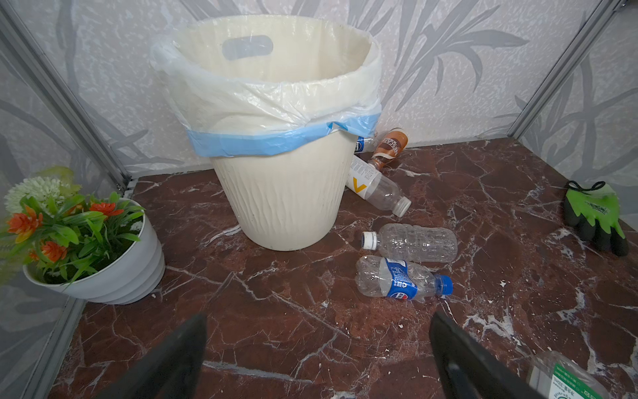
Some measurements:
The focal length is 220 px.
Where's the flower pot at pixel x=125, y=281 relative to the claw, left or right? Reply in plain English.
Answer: I'm going with left.
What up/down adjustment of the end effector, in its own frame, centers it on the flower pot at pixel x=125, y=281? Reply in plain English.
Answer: Shift 0.143 m down.
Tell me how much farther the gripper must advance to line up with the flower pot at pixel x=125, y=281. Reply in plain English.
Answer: Looks like 0.167 m.
